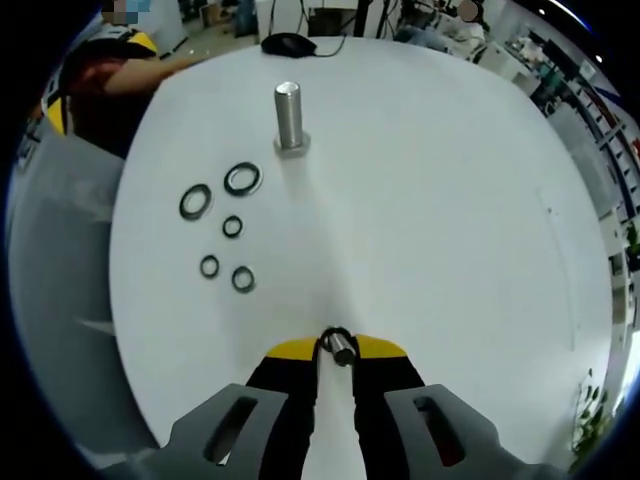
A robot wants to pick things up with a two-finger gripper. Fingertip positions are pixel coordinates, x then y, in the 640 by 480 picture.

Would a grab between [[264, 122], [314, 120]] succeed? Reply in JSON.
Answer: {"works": true}

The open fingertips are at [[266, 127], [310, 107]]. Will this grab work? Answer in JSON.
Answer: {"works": true}

